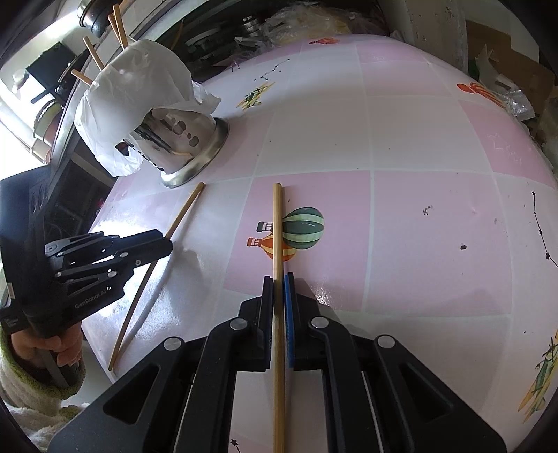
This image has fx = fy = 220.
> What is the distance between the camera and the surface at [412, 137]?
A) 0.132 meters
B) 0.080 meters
A) 0.132 meters
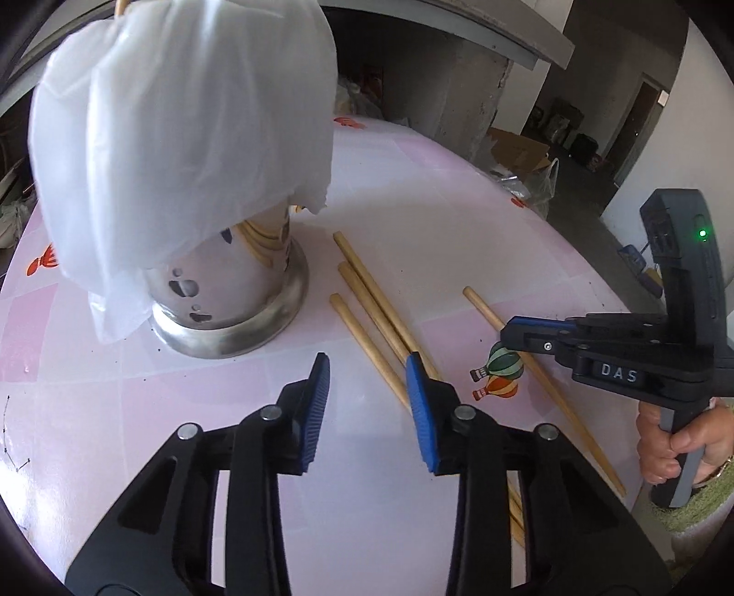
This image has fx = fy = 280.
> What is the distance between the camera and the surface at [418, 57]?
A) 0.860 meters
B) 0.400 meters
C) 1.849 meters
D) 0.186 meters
B) 0.400 meters
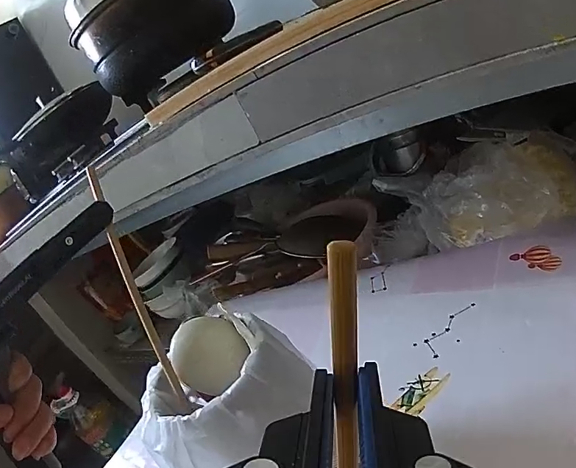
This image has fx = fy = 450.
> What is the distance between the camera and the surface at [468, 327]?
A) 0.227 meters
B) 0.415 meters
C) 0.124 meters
B) 0.415 meters
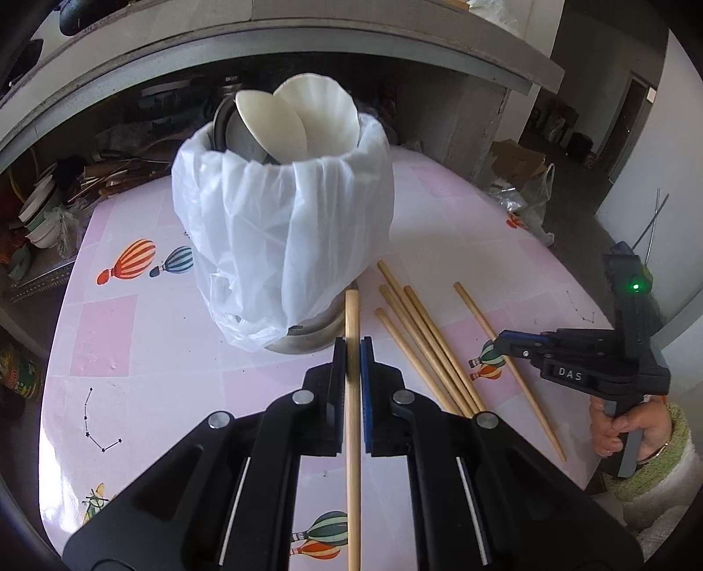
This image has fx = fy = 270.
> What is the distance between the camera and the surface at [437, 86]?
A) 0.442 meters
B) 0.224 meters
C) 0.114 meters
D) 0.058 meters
A) 0.442 meters
